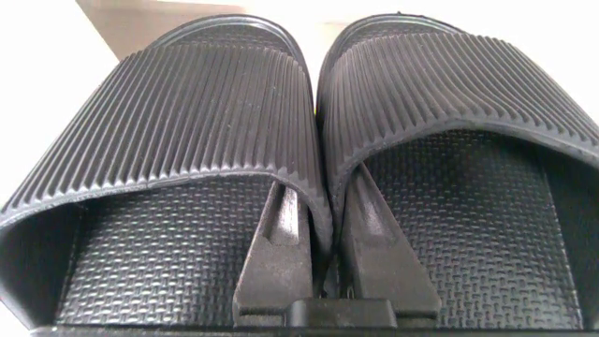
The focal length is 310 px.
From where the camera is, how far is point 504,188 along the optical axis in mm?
146

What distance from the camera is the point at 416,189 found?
0.144 meters

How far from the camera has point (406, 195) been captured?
0.465ft

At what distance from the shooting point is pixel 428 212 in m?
0.135

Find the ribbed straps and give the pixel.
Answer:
(207, 103)

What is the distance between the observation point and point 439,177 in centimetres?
14.7
